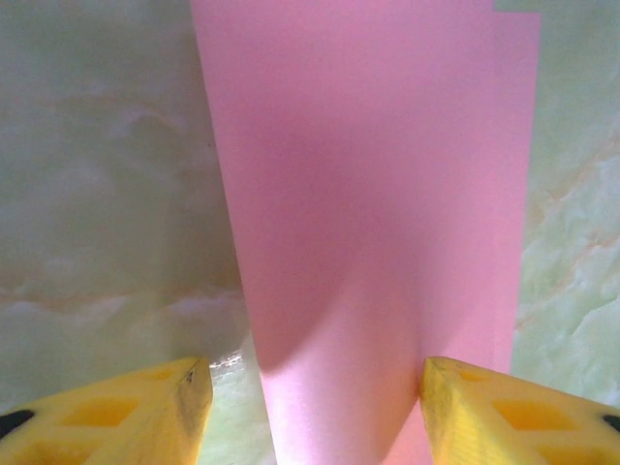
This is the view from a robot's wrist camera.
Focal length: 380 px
Q: The point at (320, 157) and the point at (587, 313): which one is nearer to the camera?
A: the point at (320, 157)
Q: Please give distance of the point at (323, 200) from the point at (587, 313).
A: roughly 12.9 cm
Q: Which is the more distant of the point at (565, 166) and the point at (362, 46)?
A: the point at (565, 166)
Q: what depth is the point at (112, 326) at
A: roughly 8.4 cm
Q: Judging from the image, how far is the point at (193, 303) from the point at (112, 326)?
A: roughly 1.8 cm
Q: Please report the distance between the lens and the point at (323, 200).
A: roughly 9.2 cm
